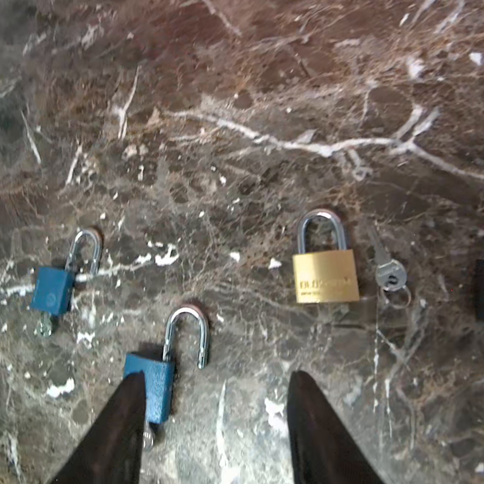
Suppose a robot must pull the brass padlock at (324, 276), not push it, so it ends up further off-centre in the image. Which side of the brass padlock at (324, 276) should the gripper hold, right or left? Right.
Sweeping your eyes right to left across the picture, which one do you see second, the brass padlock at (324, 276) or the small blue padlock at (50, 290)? The small blue padlock.
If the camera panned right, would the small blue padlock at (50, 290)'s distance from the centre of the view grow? Yes.
